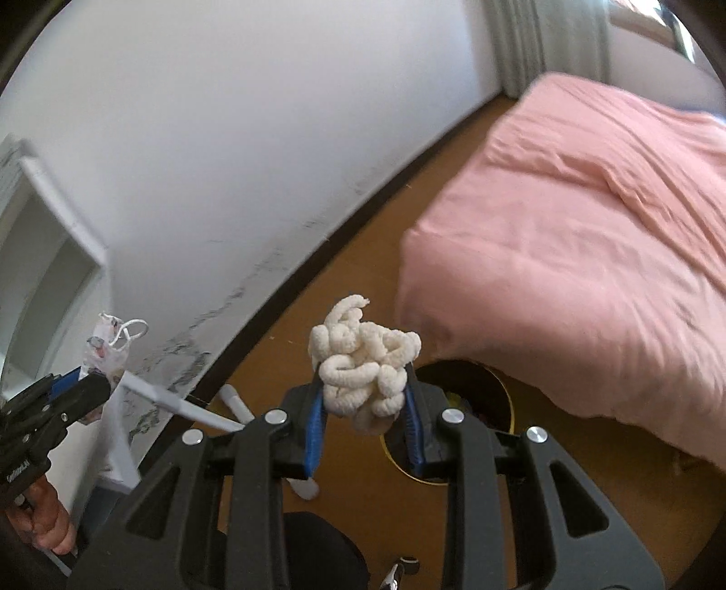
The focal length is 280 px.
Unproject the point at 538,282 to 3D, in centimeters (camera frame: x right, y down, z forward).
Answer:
(24.3, -2.2, 33.6)

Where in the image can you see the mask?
(109,350)

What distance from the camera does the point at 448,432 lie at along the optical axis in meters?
0.07

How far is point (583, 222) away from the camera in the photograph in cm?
38.8

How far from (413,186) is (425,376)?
1.07 meters

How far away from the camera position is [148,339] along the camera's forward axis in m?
0.67

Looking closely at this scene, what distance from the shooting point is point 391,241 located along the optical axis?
112.8 cm

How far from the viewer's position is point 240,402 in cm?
86.2

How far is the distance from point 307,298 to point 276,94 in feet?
2.51

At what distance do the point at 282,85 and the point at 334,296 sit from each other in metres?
0.78

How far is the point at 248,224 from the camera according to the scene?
0.83 metres

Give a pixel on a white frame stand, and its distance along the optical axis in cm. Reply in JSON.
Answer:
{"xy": [150, 395], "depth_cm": 43.0}

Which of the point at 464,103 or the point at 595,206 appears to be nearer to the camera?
the point at 595,206

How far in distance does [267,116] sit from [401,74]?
0.75 m

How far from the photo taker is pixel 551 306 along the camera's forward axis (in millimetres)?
309

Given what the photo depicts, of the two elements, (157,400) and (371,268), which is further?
(371,268)

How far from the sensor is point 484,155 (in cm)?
56.0

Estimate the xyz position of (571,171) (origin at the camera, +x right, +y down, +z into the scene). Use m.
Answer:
(0.467, -0.288, 0.454)

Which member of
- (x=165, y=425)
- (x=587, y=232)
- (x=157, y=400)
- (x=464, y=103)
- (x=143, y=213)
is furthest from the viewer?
(x=464, y=103)
